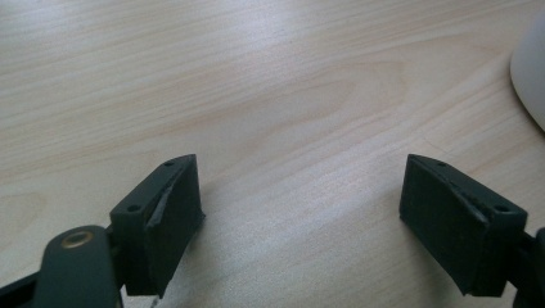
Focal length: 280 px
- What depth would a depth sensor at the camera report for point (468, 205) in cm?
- 6.7 cm.
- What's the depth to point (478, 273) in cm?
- 6.5 cm.
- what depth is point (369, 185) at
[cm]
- 11.8 cm.
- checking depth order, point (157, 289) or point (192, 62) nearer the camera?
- Point (157, 289).
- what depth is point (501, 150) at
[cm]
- 12.5 cm.
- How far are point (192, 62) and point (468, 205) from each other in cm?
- 13.8 cm.
